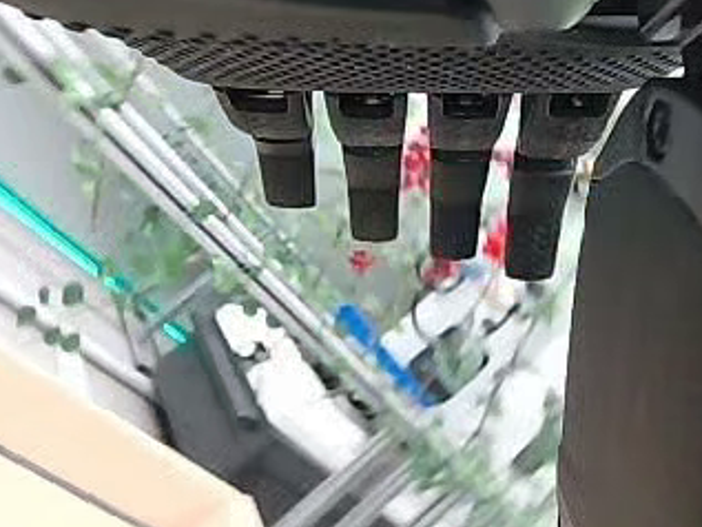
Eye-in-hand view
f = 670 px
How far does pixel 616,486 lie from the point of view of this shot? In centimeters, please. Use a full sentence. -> Pixel 616,486 lies at roughly 8.2 centimeters from the camera.
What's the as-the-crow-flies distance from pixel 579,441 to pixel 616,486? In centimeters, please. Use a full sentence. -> The straight-line distance between pixel 579,441 and pixel 616,486 is 1.3 centimeters.
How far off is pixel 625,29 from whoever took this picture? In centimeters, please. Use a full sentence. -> Pixel 625,29 has a depth from the camera of 6.8 centimeters.
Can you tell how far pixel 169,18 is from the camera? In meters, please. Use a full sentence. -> The camera sees pixel 169,18 at a depth of 0.067 meters.
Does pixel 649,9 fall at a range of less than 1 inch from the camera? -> no
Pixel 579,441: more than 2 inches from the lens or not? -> yes
